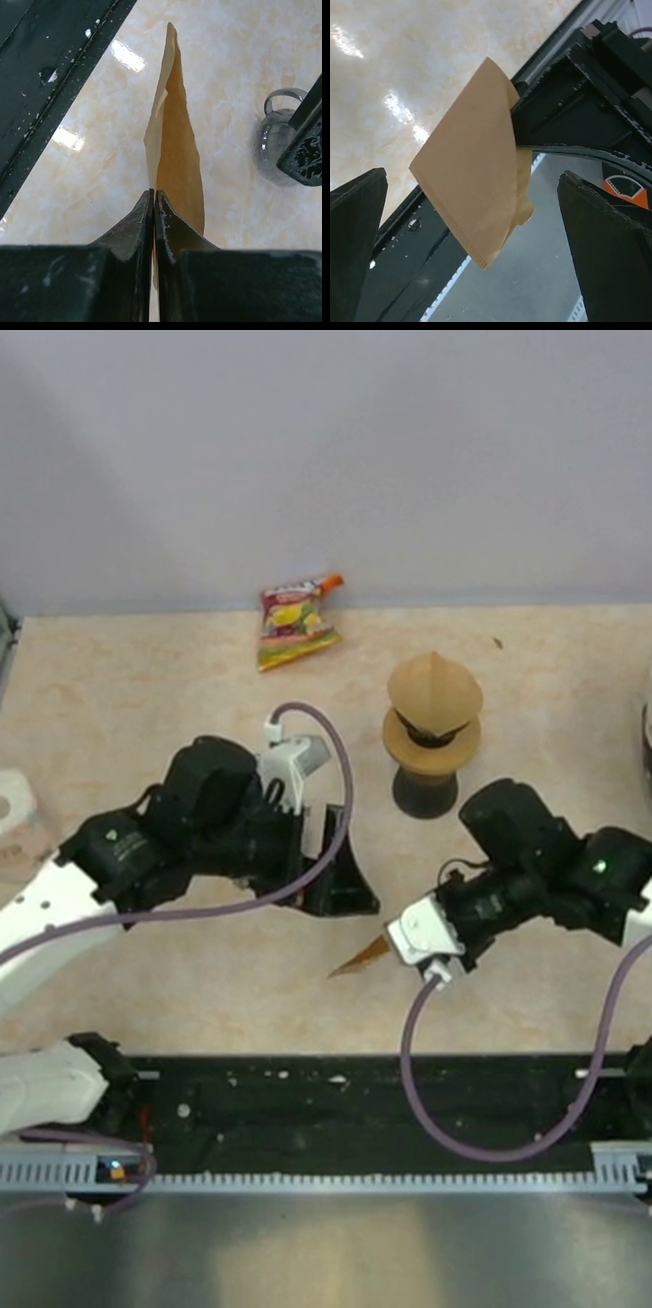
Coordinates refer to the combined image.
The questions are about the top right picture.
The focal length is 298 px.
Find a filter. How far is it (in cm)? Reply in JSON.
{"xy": [469, 177], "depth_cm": 20.5}
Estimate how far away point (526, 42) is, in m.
0.46
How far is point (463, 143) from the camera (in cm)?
21.2
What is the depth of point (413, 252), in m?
0.37
